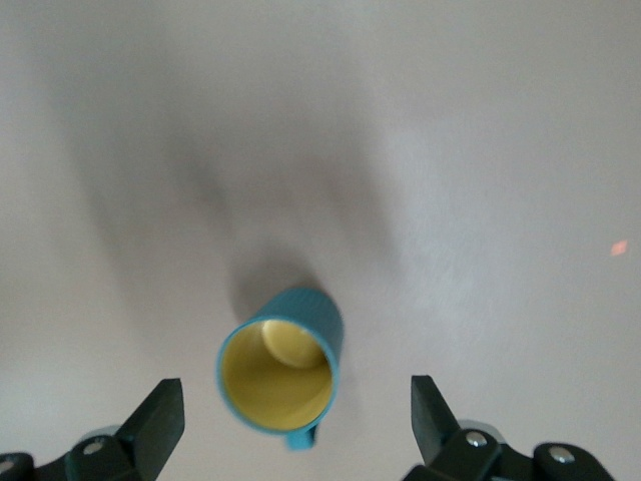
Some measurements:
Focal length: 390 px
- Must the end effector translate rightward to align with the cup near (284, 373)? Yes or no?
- No
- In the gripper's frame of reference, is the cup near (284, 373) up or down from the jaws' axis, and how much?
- Down 6.7 centimeters
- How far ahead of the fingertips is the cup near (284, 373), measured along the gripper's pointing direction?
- About 15.0 centimeters
